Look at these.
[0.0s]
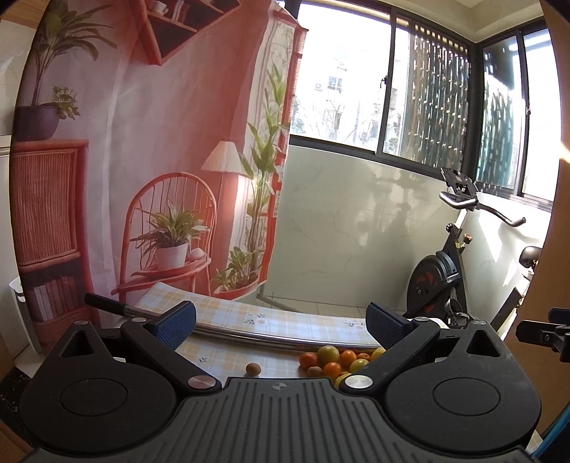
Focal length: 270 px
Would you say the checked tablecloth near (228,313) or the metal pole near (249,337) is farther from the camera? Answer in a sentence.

Of the two, the checked tablecloth near (228,313) and the metal pole near (249,337), the farther is the checked tablecloth.

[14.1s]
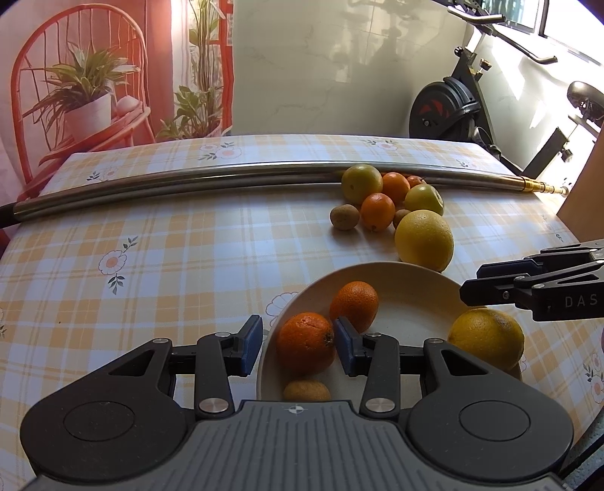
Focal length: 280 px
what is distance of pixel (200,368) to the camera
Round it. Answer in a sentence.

The z-distance from the camera to pixel (200,368) is 8 centimetres.

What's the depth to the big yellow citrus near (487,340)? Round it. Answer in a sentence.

The big yellow citrus near (487,340) lies at roughly 15 centimetres from the camera.

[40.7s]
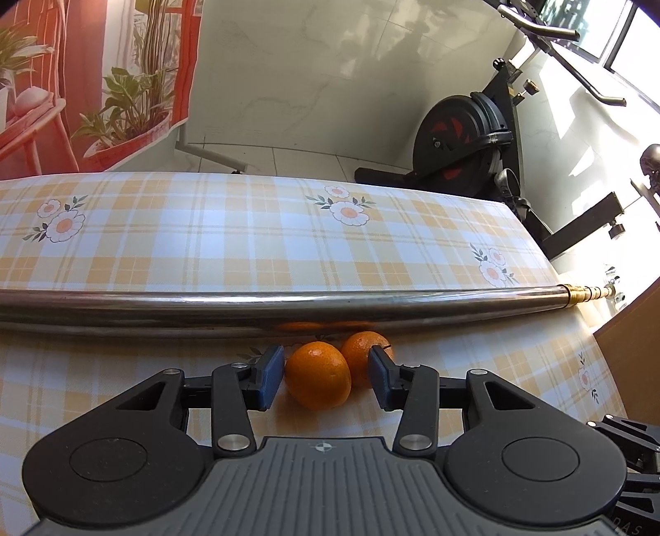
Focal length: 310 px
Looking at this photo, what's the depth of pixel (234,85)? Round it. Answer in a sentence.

The depth of pixel (234,85) is 97 centimetres.

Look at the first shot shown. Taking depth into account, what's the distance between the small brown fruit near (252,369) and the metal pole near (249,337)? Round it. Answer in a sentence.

The distance of the small brown fruit near (252,369) from the metal pole near (249,337) is about 10 centimetres.

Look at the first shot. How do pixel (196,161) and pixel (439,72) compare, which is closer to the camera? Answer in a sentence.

Of pixel (196,161) and pixel (439,72), nearest the camera position is pixel (196,161).

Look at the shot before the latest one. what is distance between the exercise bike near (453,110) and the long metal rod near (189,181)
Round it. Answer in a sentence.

Measured in 3D, the distance from the exercise bike near (453,110) to the long metal rod near (189,181) is 122 centimetres.

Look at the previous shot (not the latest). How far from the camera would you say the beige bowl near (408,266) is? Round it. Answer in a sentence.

The camera depth at the beige bowl near (408,266) is 22 centimetres.

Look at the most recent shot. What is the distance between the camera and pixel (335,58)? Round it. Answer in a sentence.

Measured from the camera, pixel (335,58) is 98 centimetres away.

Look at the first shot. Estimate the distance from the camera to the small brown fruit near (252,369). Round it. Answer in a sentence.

Seen from the camera, the small brown fruit near (252,369) lies at a depth of 46 centimetres.

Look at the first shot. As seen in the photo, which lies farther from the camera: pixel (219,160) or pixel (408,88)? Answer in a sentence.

Of pixel (219,160) and pixel (408,88), the one with the larger depth is pixel (408,88).

